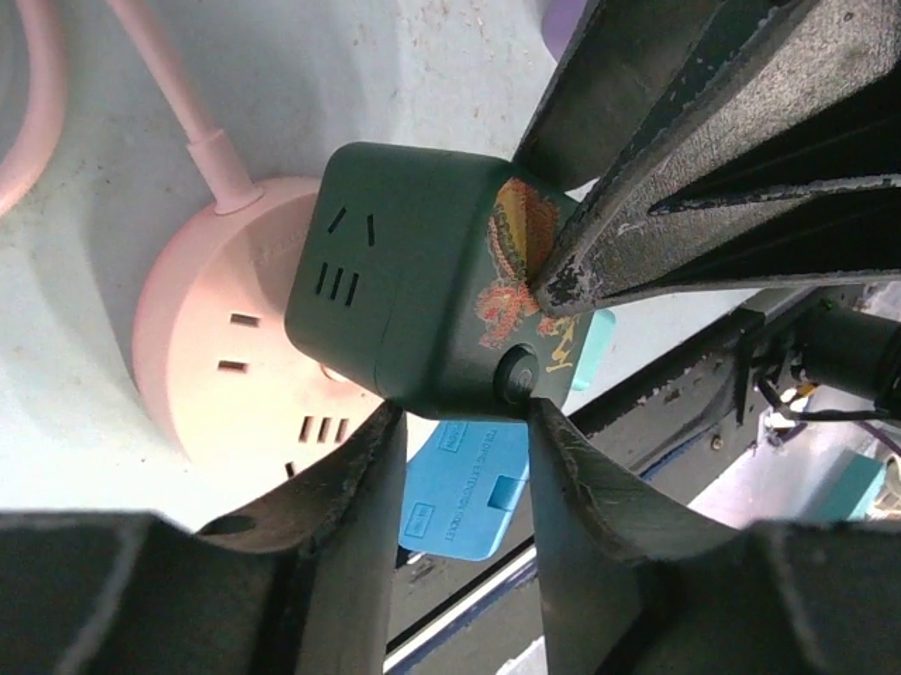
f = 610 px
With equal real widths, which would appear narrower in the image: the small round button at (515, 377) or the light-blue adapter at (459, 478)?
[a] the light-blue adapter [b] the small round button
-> [a] the light-blue adapter
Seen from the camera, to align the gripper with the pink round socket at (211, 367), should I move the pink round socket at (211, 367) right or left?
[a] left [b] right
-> [b] right
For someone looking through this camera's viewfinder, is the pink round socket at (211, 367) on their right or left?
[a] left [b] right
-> [a] left
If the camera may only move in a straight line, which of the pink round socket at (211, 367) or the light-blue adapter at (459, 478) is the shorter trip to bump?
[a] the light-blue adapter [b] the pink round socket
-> [b] the pink round socket
